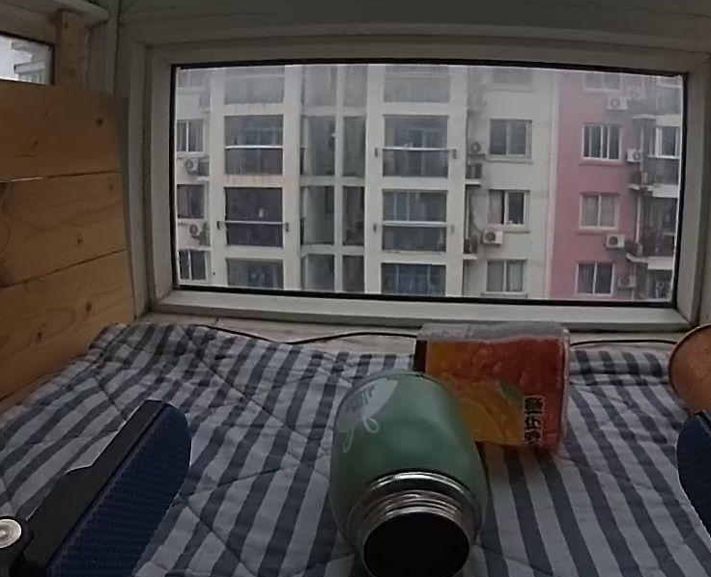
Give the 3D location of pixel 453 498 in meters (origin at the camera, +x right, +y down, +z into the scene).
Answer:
(0.040, 0.092, 0.245)

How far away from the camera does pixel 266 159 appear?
28.33 inches

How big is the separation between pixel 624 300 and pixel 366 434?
0.53 metres

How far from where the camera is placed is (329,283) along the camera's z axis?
743 millimetres

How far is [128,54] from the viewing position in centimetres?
65.7

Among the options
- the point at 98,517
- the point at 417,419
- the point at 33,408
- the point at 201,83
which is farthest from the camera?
the point at 201,83

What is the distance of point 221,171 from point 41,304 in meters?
0.30

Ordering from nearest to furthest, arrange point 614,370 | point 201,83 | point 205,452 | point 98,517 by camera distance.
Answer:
point 98,517
point 205,452
point 614,370
point 201,83

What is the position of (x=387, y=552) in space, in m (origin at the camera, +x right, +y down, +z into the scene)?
(0.011, 0.114, 0.237)

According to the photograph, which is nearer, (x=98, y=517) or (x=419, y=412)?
(x=98, y=517)

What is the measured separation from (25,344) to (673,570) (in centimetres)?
53.6

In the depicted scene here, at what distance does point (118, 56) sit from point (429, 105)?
15.44 inches

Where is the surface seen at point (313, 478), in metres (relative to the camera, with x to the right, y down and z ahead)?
(-0.028, 0.117, 0.354)

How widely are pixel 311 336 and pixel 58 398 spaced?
0.32m

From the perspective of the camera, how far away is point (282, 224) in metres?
0.74

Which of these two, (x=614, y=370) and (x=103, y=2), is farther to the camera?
(x=103, y=2)

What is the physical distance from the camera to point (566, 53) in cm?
60.0

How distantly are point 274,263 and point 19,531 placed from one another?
0.68m

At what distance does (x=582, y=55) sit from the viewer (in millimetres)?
597

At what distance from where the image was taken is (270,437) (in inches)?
15.84

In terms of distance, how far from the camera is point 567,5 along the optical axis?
1.831ft

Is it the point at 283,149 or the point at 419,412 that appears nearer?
the point at 419,412

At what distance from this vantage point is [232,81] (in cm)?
70.3
